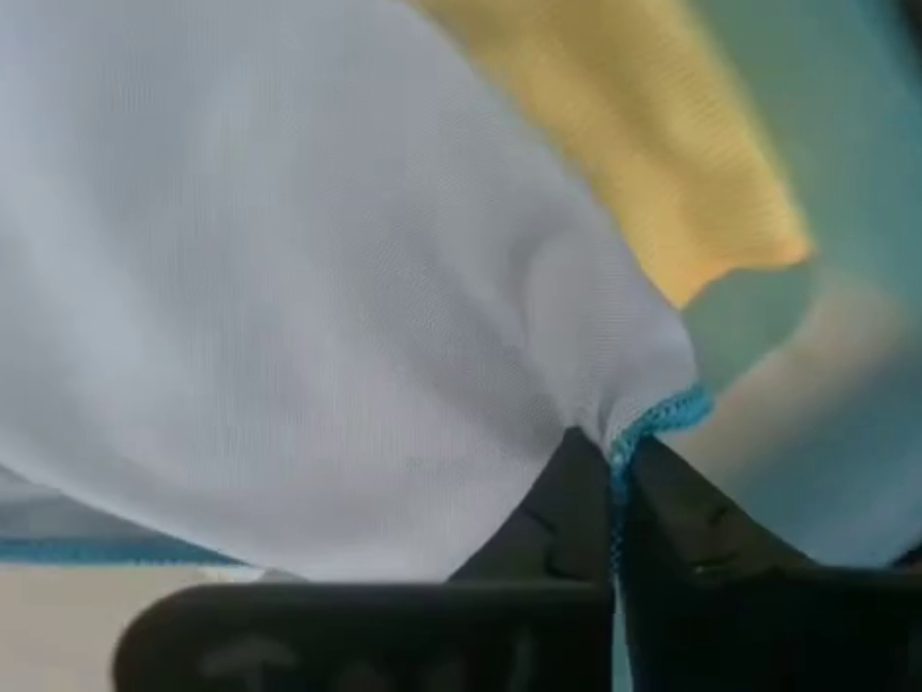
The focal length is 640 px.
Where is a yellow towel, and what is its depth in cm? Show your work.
Position in the image: (634, 106)
Edges: (564, 153), (703, 32)
Span in pixels = sqrt((703 - 564)^2 + (153 - 32)^2) = 184 px
Real span: about 3.8 cm
Depth = focal length * real span / span in pixels = 640 * 3.8 / 184 = 13.2 cm
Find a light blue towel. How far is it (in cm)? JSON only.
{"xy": [257, 281], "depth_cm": 13.9}
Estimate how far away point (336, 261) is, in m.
0.140
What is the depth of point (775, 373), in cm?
17.6
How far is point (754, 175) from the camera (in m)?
0.144
